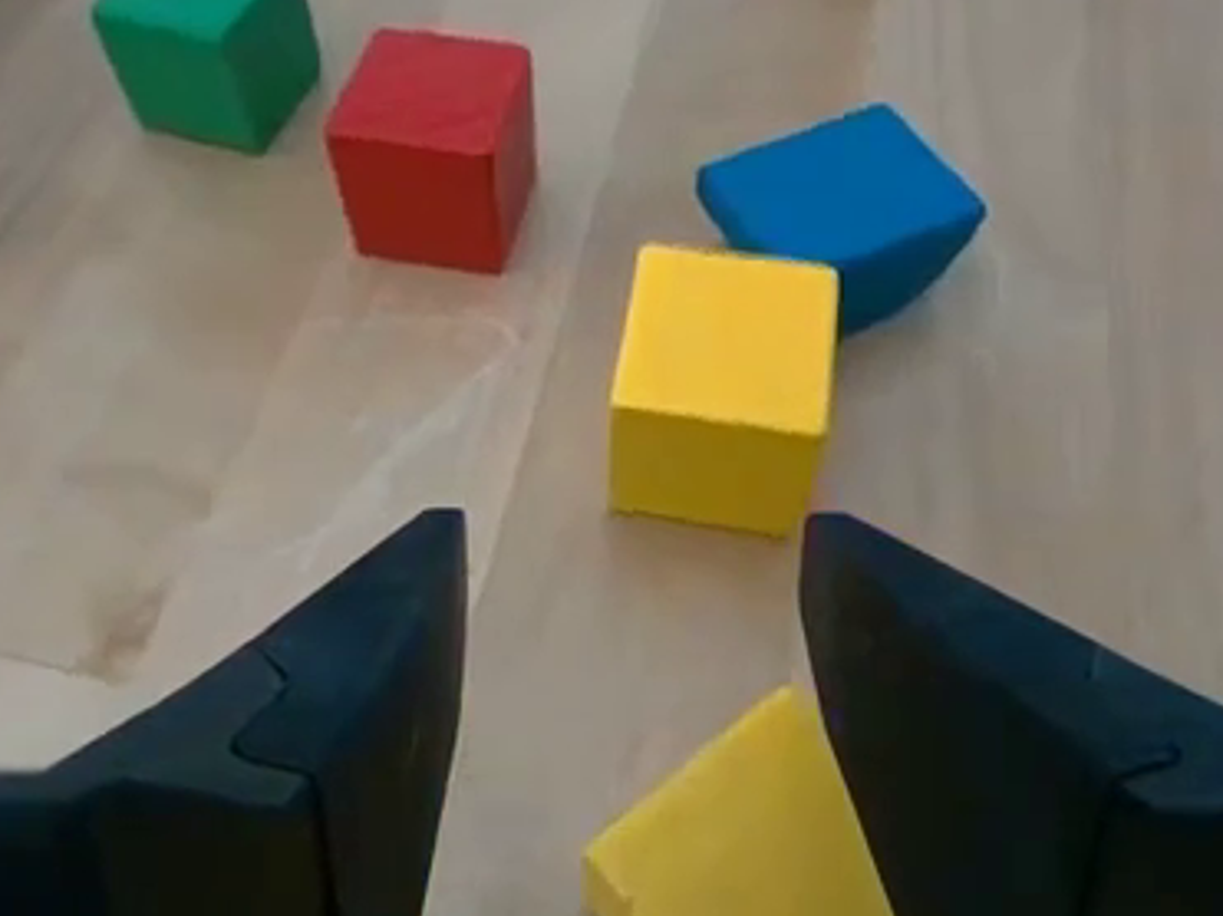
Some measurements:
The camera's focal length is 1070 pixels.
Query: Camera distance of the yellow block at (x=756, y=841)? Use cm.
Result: The yellow block at (x=756, y=841) sits about 11.3 cm away.
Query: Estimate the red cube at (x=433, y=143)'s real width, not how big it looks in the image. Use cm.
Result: Maybe 3.8 cm.
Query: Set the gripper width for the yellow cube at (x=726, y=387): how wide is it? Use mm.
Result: Around 30 mm, I'd say.
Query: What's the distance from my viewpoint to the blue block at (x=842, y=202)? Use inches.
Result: That's 6.9 in.
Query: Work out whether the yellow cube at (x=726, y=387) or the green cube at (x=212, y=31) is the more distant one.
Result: It would be the green cube.
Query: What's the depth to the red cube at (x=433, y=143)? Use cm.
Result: It's about 17.6 cm away.
